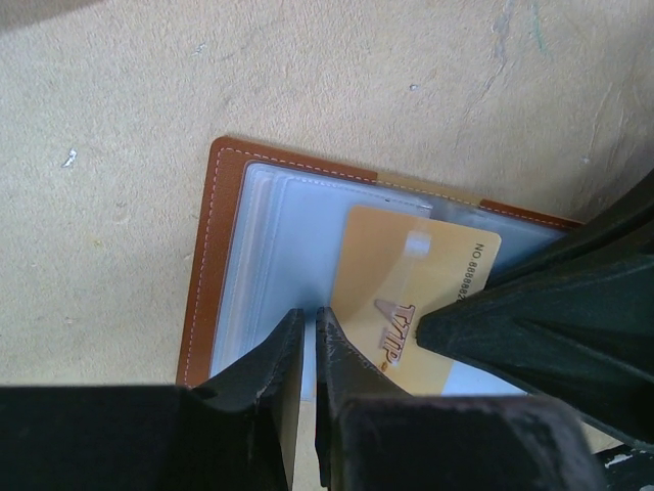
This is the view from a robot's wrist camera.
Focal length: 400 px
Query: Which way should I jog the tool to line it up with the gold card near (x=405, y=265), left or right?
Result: Right
